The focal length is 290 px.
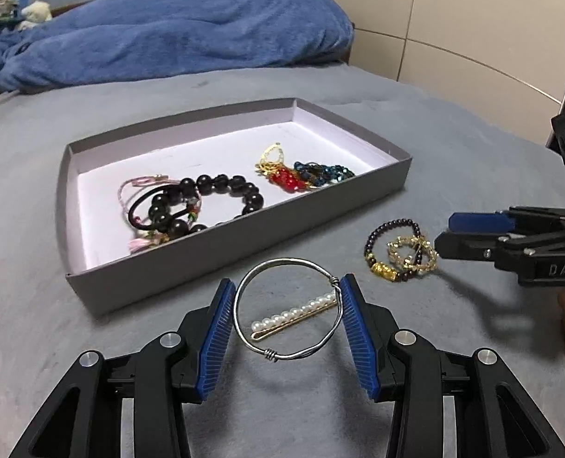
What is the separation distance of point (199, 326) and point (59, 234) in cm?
11.3

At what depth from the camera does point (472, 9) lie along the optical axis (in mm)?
785

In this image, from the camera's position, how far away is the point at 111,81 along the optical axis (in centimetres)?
65.2

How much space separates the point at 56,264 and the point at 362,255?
220mm

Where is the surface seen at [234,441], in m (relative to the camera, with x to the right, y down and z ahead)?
(-0.021, 0.092, 0.097)

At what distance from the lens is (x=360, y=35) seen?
143.8 centimetres

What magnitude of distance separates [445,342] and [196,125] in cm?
30.9

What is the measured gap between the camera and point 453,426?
3.88 inches

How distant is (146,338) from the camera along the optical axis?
0.428 ft

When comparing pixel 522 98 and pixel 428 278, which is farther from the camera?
pixel 522 98

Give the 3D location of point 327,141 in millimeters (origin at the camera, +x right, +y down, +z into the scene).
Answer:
(55, -106, 334)

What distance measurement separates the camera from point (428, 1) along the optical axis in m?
0.955

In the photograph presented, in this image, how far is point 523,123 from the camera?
0.823 m

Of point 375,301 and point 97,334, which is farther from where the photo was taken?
point 375,301

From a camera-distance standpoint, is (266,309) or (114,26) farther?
(114,26)

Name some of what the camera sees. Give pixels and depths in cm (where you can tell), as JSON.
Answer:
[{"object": "black bead bracelet", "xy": [238, 186]}, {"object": "gold bracelet", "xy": [412, 254]}, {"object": "grey tray", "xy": [242, 251], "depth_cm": 17.3}, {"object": "pearl hair clip", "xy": [293, 318], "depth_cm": 14.8}, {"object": "silver wire bangle", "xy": [289, 267]}, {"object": "blue blanket", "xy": [177, 34], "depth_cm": 69.2}]

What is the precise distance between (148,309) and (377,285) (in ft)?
0.459

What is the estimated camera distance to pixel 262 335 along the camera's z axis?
0.140m
